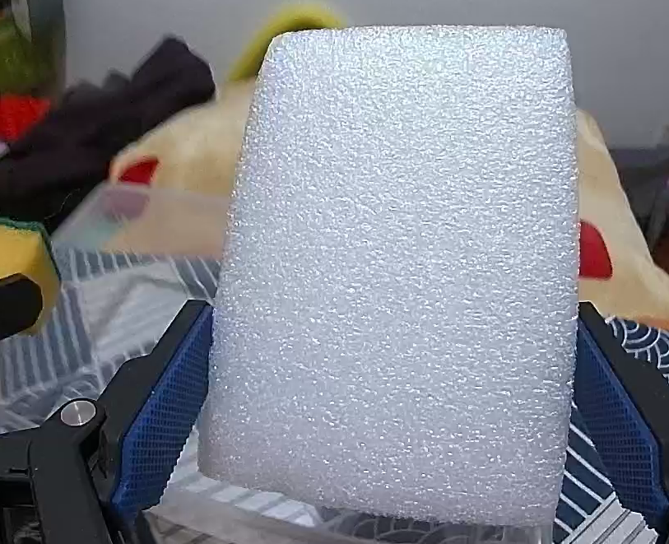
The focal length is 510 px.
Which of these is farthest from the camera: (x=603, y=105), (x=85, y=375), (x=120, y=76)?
(x=603, y=105)

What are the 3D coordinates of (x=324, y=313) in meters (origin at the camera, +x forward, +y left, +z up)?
(0.103, 0.002, -0.009)

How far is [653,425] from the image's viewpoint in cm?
6.8

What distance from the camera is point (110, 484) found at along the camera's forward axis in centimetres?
6.7

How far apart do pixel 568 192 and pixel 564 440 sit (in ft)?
0.164

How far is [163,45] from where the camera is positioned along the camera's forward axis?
0.859 m

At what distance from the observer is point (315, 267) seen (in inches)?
4.16

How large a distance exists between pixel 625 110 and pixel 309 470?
1.732m

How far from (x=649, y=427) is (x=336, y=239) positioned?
0.230 feet

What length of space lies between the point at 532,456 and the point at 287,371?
51 millimetres

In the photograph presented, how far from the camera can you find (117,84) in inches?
36.02

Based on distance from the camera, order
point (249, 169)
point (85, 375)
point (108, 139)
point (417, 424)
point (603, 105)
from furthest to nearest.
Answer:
point (603, 105), point (108, 139), point (85, 375), point (249, 169), point (417, 424)

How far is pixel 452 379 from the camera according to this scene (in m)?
0.094

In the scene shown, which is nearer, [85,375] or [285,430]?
[285,430]

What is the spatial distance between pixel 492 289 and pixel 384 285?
21mm

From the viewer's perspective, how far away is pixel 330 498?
0.097 m

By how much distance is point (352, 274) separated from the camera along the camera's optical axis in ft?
0.338

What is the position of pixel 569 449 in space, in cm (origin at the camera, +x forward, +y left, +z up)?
(22.0, -11.0, -9.1)

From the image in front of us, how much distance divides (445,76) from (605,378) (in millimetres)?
72

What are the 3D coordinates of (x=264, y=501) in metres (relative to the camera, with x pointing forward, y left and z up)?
(0.191, 0.030, -0.094)

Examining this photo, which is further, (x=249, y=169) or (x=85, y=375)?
(x=85, y=375)

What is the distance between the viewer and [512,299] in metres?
0.094

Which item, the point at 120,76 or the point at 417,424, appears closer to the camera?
the point at 417,424
